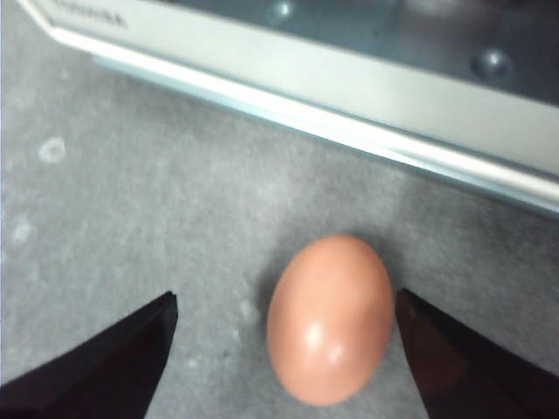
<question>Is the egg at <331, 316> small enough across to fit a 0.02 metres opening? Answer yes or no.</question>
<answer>no</answer>
